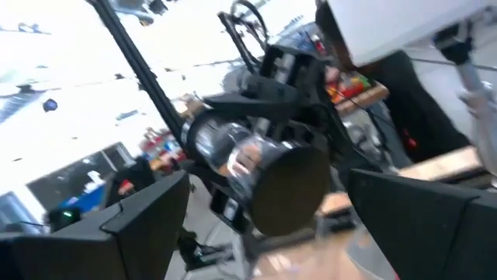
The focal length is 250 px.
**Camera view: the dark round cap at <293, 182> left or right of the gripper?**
I'm going with right.

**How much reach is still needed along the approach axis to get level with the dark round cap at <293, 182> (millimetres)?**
Looks like 11 mm.

